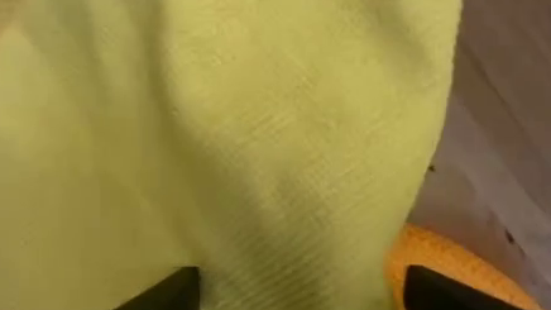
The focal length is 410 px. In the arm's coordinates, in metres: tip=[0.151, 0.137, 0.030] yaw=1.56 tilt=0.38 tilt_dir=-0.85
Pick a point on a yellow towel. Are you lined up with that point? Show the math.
Yellow towel: at (287, 175)
Going straight down, the gripper lands at: (307, 285)
Error right in the picture ~ -0.007 m
Error up in the picture ~ 0.031 m
Picture right, in the arm's axes = (cos(yaw), sin(yaw)) = (cos(1.56), sin(1.56)) = (0.011, 1.000)
Picture up, in the arm's axes = (-sin(yaw), cos(yaw)) = (-1.000, 0.011)
Move = error right * picture right + error up * picture up = -0.007 * (0.011, 1.000) + 0.031 * (-1.000, 0.011) = (-0.031, -0.007) m
Target = tip + move = (0.151, 0.137) + (-0.031, -0.007) = (0.120, 0.130) m
Distance to move = sqrt((-0.031)**2 + (-0.007)**2) = 0.032 m
Lined up (within 0.02 m)? 0.032 >= 0.02, so no
